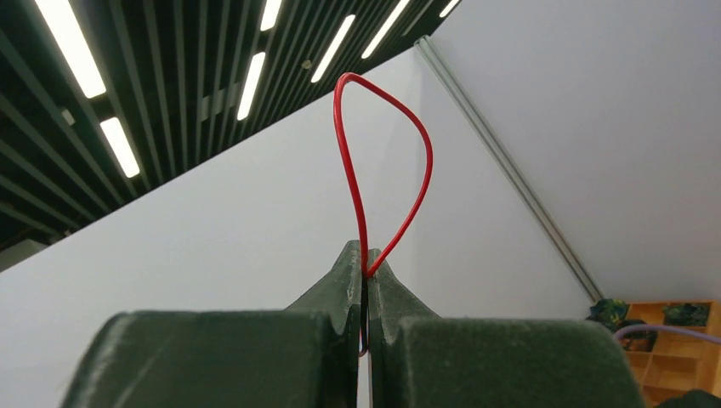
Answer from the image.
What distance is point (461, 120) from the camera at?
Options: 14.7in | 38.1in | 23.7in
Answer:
38.1in
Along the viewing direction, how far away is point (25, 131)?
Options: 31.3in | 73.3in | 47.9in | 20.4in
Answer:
73.3in
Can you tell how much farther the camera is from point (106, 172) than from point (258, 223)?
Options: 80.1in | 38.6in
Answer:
80.1in
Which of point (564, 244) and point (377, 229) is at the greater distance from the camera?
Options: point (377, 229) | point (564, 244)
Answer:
point (564, 244)
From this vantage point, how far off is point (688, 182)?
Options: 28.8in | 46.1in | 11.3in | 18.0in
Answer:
28.8in
